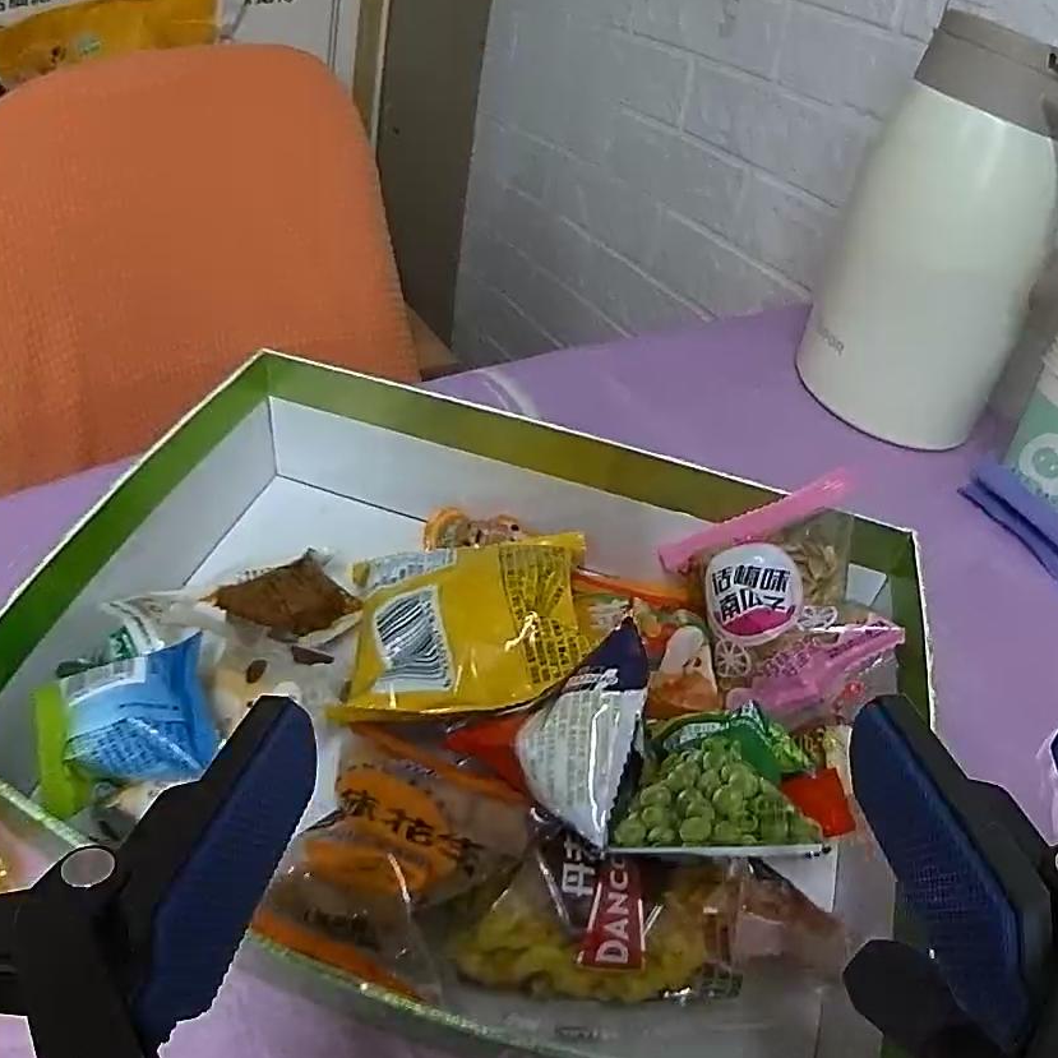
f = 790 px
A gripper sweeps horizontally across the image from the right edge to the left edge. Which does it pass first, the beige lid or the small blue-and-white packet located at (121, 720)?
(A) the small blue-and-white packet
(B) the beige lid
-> B
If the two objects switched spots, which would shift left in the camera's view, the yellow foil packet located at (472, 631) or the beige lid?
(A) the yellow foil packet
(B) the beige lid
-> B
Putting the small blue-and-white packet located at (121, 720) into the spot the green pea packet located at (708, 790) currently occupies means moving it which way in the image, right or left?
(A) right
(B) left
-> A
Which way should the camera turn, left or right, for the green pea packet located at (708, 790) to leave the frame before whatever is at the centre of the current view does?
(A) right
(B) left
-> B
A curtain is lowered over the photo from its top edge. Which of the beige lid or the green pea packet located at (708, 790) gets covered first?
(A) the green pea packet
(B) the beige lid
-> B
